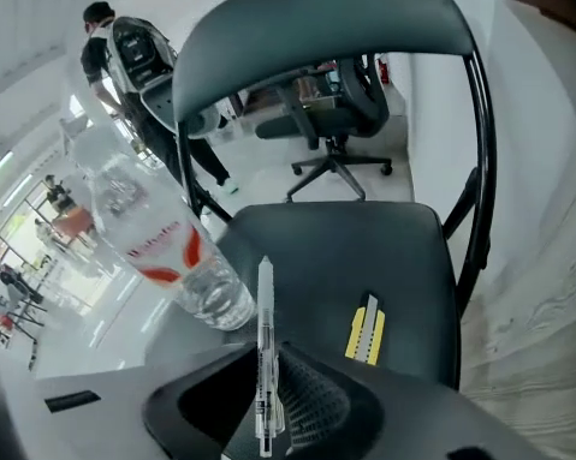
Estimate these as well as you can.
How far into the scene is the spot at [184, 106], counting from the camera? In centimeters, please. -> 25.3
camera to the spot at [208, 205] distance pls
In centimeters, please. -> 35.8
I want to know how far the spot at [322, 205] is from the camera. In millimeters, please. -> 331
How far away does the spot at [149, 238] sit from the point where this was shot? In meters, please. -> 0.101
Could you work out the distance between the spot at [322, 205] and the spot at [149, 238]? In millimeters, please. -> 281
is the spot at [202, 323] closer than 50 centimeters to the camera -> yes
